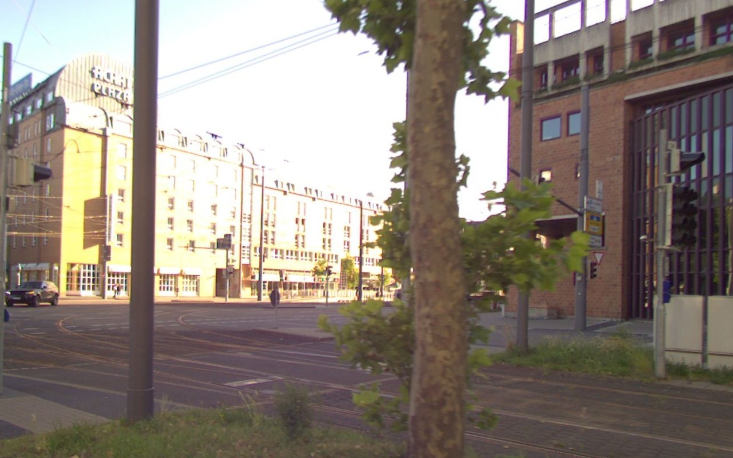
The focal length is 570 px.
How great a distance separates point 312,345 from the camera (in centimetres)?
1510

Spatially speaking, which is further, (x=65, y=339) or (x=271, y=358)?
(x=65, y=339)

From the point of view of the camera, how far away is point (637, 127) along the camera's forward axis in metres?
36.4

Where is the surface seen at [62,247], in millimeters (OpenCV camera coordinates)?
(-34905, 1981, 62223)

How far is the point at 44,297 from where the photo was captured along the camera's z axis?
35313mm

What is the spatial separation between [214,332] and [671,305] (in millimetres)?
25918

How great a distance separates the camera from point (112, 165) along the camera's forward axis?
224ft

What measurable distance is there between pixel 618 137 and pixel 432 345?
2633 cm

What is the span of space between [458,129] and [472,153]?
0.16 m

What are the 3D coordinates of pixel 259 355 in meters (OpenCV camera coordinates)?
(-2.40, 2.74, 12.54)

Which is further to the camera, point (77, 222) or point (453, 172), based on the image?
point (77, 222)

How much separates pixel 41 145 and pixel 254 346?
218 feet

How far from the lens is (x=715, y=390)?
9.86 metres

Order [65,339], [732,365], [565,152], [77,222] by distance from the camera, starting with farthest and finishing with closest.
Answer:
1. [77,222]
2. [565,152]
3. [65,339]
4. [732,365]

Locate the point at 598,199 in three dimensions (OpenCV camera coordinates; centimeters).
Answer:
(1118, -133, 2989)

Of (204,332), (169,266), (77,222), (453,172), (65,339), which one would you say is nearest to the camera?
(453,172)

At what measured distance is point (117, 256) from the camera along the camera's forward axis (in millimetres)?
68085

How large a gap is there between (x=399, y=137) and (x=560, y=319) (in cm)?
3398

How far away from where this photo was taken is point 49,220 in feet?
212

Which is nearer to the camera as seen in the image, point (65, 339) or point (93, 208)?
point (65, 339)

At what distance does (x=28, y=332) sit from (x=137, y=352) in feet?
22.7

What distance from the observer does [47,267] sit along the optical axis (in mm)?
64175

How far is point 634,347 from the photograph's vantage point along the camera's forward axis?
43.7 feet
